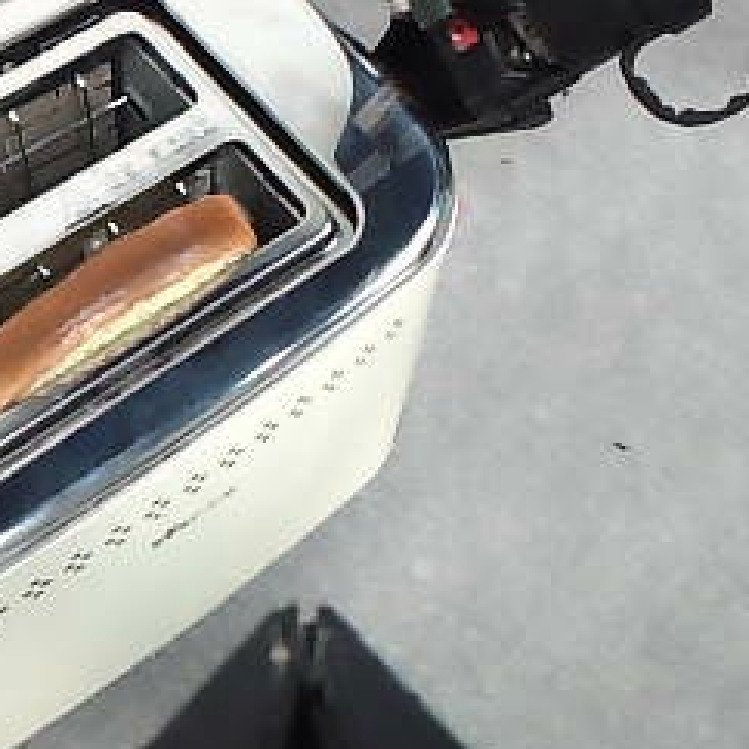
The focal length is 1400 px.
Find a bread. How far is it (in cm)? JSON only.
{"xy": [150, 273], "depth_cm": 38.7}
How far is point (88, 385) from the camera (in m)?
0.374
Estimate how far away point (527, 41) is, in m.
0.456
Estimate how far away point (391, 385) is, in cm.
47.5
